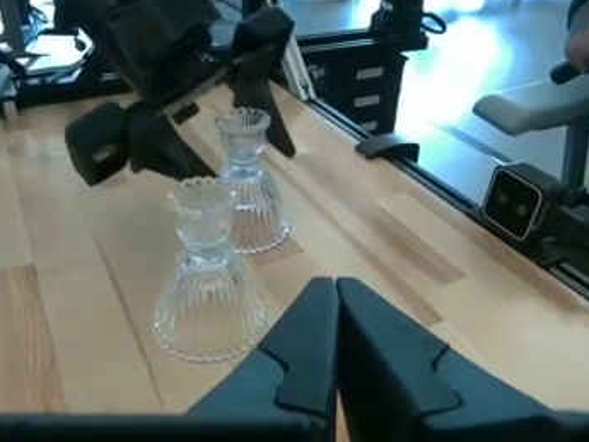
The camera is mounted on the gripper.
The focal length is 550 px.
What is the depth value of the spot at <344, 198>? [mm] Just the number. 480
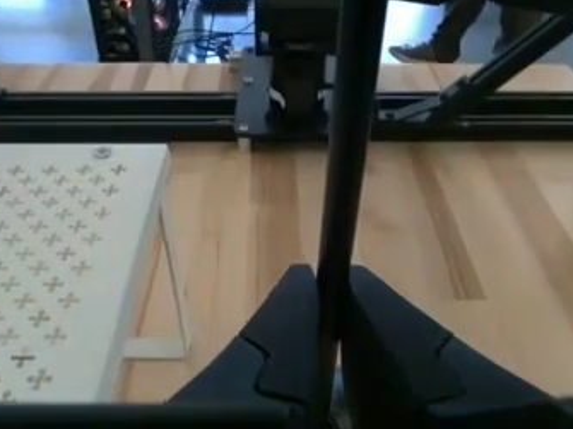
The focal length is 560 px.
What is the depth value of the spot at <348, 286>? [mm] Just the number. 94
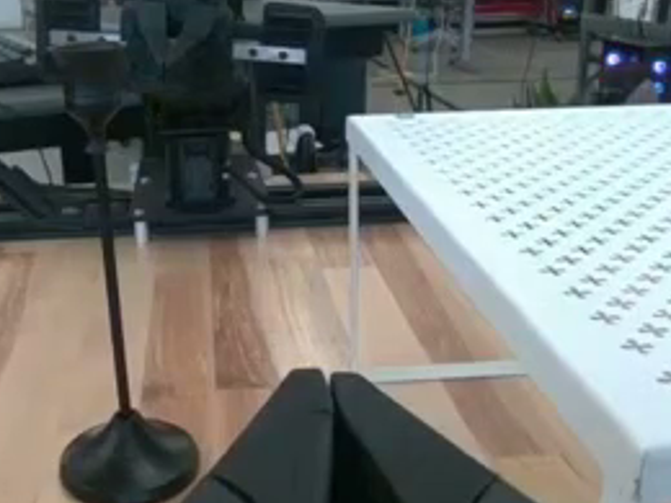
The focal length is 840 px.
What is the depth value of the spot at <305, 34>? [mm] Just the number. 628
